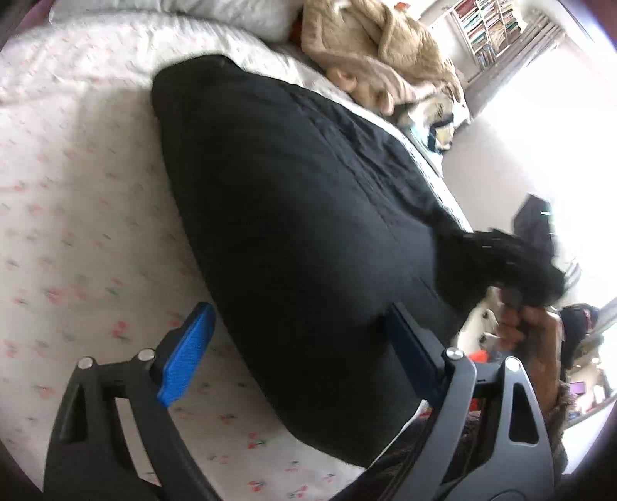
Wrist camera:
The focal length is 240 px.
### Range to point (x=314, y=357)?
10.3 cm.

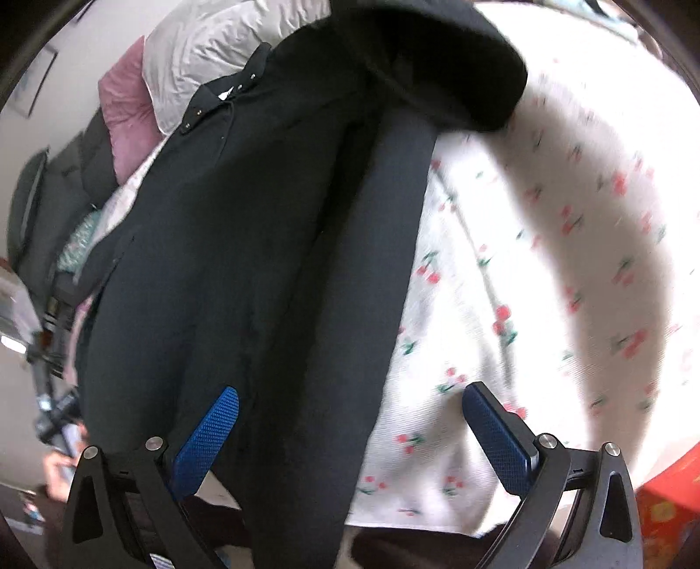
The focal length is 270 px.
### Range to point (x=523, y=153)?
14.2 cm.

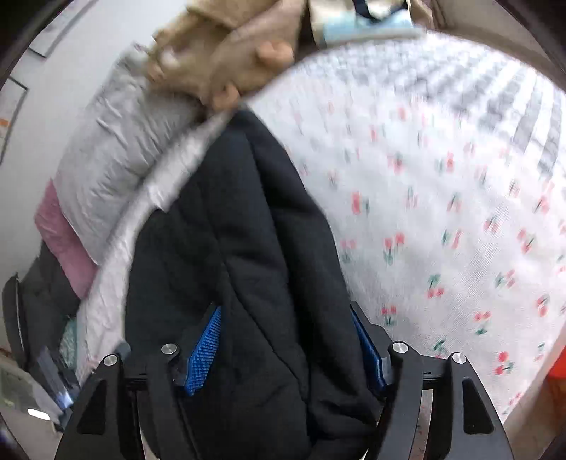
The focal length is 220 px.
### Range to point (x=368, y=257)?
13.3 cm.

